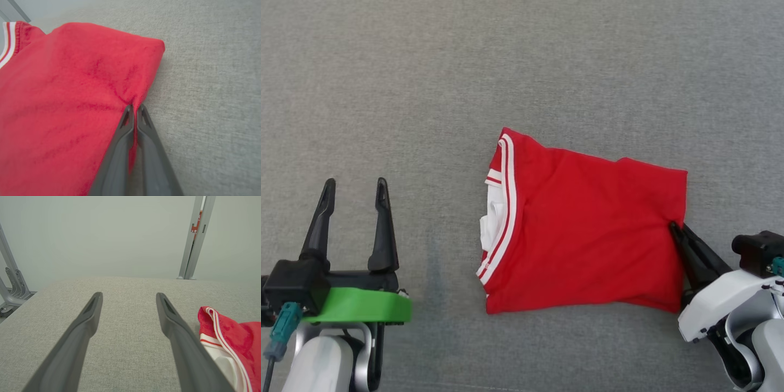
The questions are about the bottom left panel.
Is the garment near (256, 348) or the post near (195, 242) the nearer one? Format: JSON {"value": "garment"}
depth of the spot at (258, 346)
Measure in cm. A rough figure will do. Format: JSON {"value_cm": 17}
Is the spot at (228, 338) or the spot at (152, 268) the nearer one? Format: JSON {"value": "spot at (228, 338)"}
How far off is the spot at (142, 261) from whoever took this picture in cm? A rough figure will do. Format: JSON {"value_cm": 70}
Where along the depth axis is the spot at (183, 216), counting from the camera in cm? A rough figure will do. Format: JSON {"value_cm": 57}
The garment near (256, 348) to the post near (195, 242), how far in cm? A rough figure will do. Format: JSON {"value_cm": 57}
